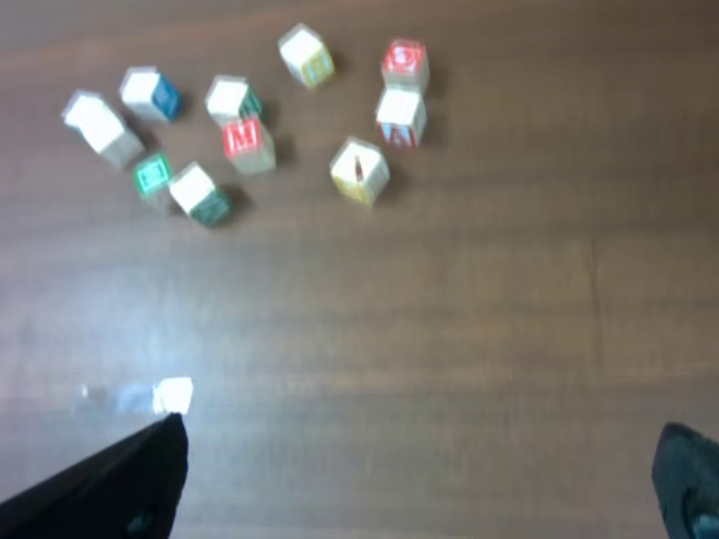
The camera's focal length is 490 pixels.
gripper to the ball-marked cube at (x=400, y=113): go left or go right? left
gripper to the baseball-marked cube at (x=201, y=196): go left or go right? left
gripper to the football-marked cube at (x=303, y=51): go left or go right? left
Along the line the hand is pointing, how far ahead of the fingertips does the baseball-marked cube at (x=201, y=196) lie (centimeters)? around 28.9 centimeters
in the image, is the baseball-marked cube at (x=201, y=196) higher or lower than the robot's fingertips higher
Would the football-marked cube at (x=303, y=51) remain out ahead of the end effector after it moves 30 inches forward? no
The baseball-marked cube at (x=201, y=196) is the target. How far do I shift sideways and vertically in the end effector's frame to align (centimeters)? left 17.1 centimeters / down 3.4 centimeters
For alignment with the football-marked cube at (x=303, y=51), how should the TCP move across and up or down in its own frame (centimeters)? left 10.3 centimeters / up 6.8 centimeters
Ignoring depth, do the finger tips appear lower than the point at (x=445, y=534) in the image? no
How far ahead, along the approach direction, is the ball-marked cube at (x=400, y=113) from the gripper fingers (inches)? around 12.5 inches
